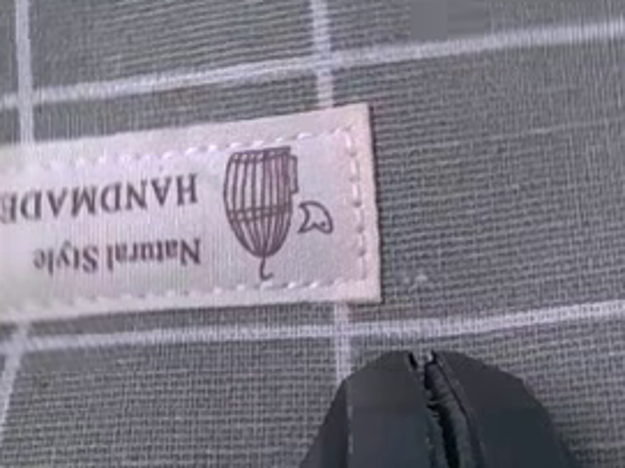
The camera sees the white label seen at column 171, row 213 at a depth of 111 millimeters.
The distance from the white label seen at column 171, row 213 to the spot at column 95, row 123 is 17 millimeters.
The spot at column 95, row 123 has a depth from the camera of 117 millimeters.
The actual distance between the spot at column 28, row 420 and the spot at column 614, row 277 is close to 67 millimeters.
